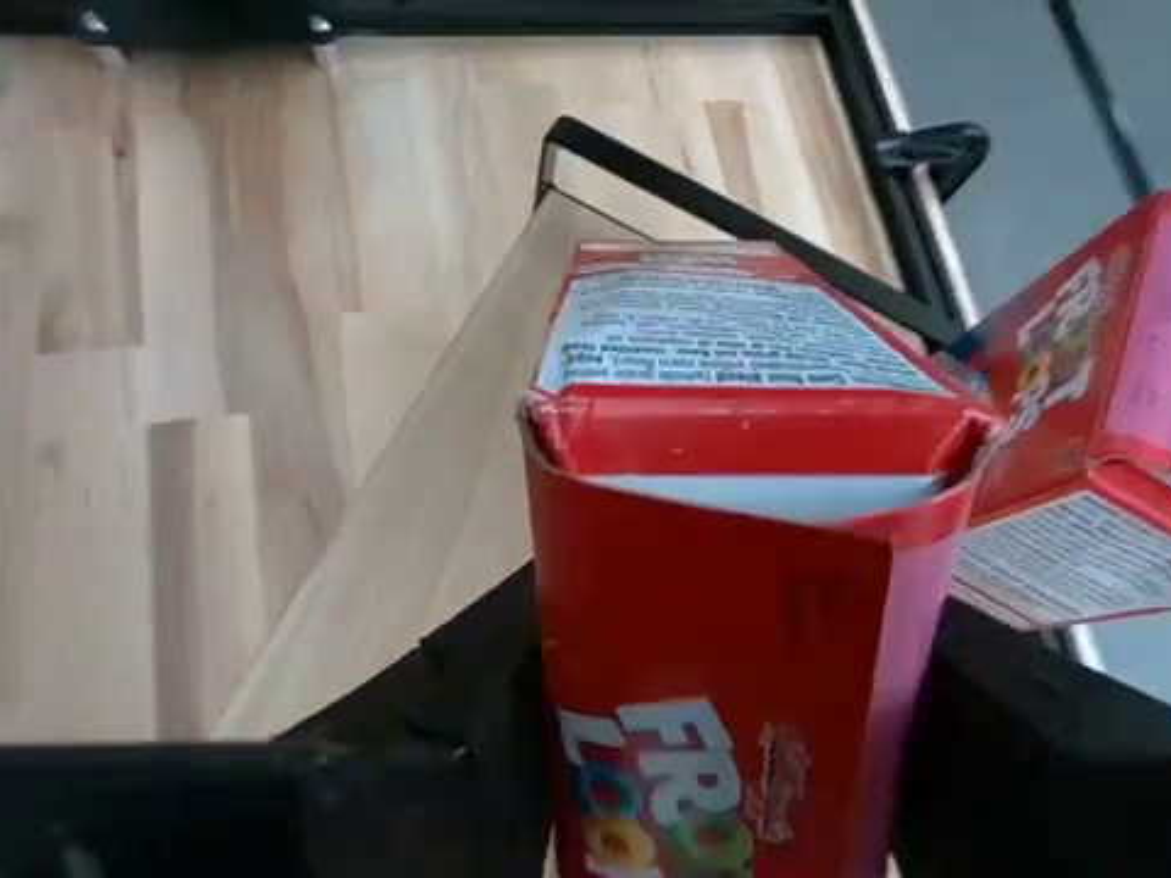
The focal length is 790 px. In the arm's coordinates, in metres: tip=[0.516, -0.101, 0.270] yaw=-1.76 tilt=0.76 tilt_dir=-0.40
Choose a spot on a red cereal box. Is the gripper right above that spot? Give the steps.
Red cereal box: at (1142, 357)
Spot straight below the gripper: (711, 575)
Gap right in the image ≈ 0.085 m
Gap up in the image ≈ 0.045 m
Image right, in the arm's axes = (cos(yaw), sin(yaw)) = (cos(-1.76), sin(-1.76)) = (-0.188, -0.982)
Image up, in the arm's axes = (-sin(yaw), cos(yaw)) = (0.982, -0.188)
Move = gap right * image right + gap up * image up = 0.085 * (-0.188, -0.982) + 0.045 * (0.982, -0.188) = (0.028, -0.092) m
Target = tip + move = (0.516, -0.101) + (0.028, -0.092) = (0.544, -0.193) m
Distance to move = sqrt(0.028^2 + (-0.092)^2) = 0.096 m
Lined up (within 0.02 m)? 0.096 >= 0.02, so no
